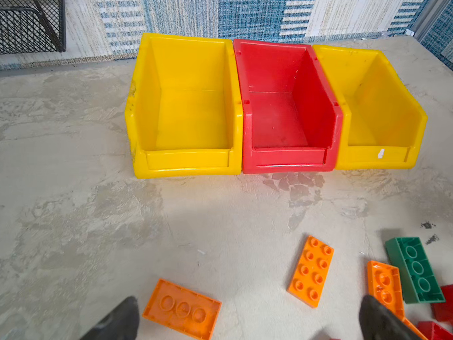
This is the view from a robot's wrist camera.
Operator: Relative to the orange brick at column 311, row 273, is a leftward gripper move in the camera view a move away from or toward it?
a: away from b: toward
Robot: a
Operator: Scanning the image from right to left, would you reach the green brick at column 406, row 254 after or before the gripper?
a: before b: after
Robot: a
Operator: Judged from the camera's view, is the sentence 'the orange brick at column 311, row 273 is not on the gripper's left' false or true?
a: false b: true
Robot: b
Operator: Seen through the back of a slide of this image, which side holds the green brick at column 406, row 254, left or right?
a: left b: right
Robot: a
